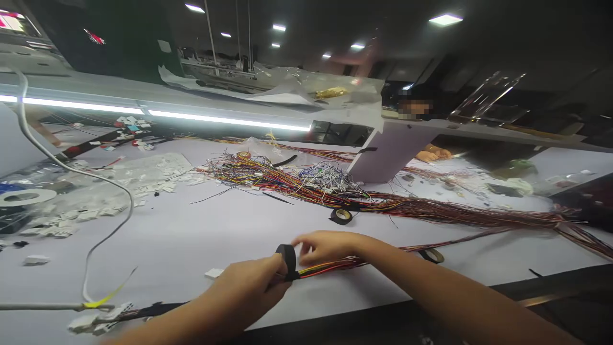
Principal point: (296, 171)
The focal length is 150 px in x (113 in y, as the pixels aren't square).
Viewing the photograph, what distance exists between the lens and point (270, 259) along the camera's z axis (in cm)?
20.5

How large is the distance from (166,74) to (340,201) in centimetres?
58.5

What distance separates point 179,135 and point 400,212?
3.470 feet

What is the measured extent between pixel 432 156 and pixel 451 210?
0.581m

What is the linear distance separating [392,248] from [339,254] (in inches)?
3.36

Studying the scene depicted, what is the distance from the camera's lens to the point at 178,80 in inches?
10.77

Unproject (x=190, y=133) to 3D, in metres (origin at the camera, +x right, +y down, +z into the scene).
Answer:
(-0.529, -0.252, 0.756)

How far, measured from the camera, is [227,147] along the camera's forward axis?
724 millimetres

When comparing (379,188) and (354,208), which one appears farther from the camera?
(379,188)

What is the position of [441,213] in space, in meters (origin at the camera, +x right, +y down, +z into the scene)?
(0.532, 0.206, 0.553)

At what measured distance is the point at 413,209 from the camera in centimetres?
54.7

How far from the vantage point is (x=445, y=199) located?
664 mm

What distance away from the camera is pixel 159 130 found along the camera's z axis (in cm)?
72.7

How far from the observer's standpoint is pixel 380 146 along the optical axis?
541 mm

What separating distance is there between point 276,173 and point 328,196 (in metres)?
0.224

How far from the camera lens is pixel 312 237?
0.296 meters

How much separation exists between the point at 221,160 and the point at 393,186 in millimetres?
773

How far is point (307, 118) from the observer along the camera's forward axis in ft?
0.934

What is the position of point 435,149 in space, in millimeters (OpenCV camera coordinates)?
(976, -201, 1061)
